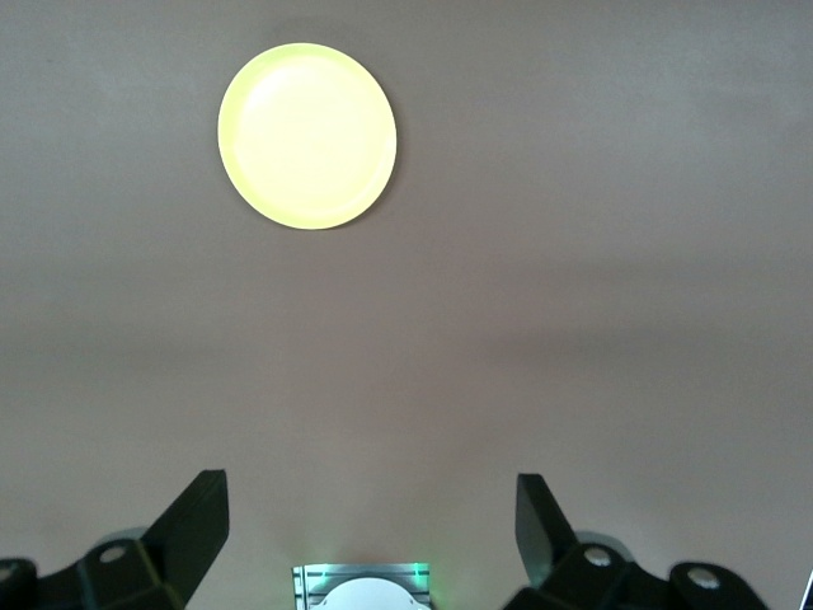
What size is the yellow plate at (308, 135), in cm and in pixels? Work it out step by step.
True span ≈ 18.6 cm
Opposite edges: (307, 43), (307, 229)
Span in the image = 229 - 43 = 186 px
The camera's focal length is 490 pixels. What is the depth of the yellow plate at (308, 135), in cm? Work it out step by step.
Distance = focal length · true span / span in the image = 490 · 18.6 / 186 = 49.0 cm
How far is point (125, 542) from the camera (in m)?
0.111
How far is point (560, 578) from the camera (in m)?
0.099
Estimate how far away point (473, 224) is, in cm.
55.9
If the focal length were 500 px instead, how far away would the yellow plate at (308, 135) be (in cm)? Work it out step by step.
Distance = focal length · true span / span in the image = 500 · 18.6 / 186 = 50.0 cm
